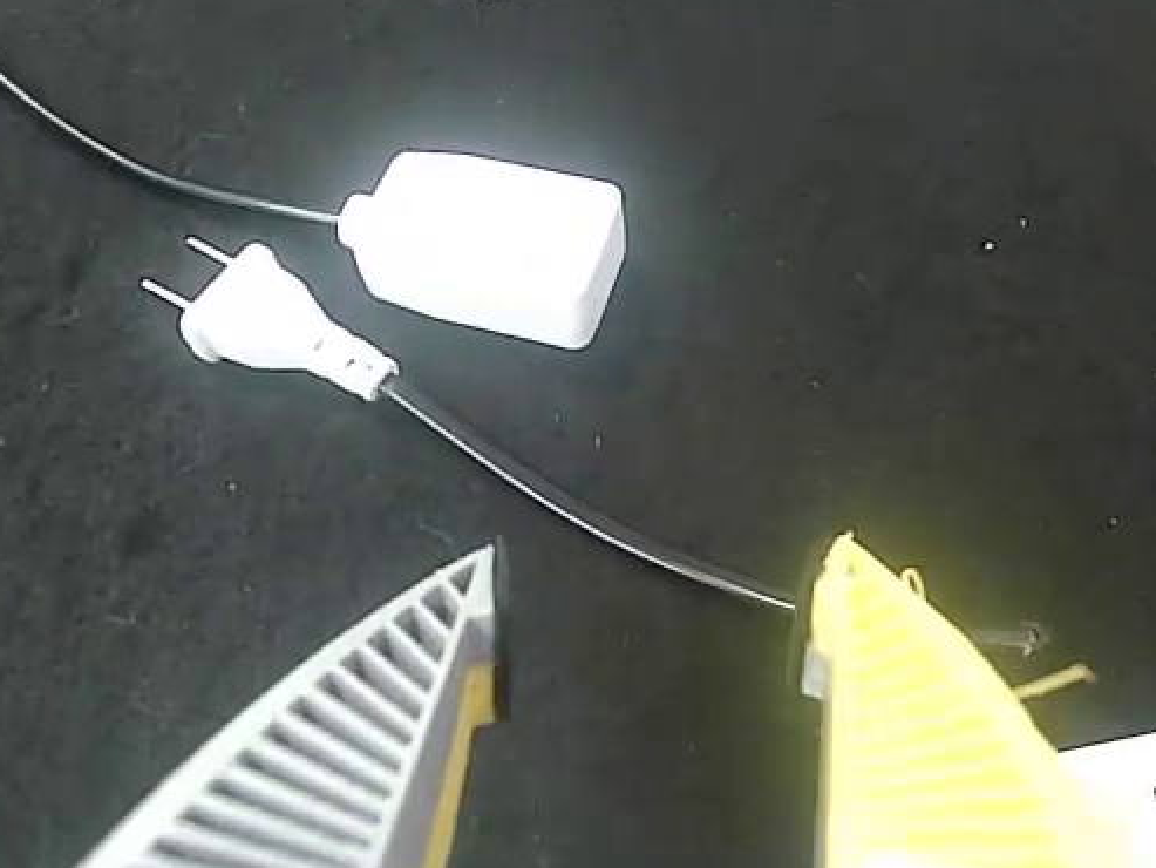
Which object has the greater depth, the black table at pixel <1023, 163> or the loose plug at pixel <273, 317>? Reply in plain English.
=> Seen from the camera, of the black table at pixel <1023, 163> and the loose plug at pixel <273, 317> the further one is the black table.
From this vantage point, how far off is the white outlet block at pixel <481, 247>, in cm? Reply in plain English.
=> Measured from the camera, the white outlet block at pixel <481, 247> is 20.3 cm away.
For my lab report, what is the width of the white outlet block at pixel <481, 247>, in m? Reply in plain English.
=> The span of the white outlet block at pixel <481, 247> from edge to edge is 0.033 m.
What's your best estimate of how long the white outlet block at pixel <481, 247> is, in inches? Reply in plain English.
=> The overall length of the white outlet block at pixel <481, 247> works out to 2.2 in.
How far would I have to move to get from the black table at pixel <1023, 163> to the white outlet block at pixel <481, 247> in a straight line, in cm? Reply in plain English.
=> In the real scene, the black table at pixel <1023, 163> and the white outlet block at pixel <481, 247> are separated by 12.8 cm, point to point.
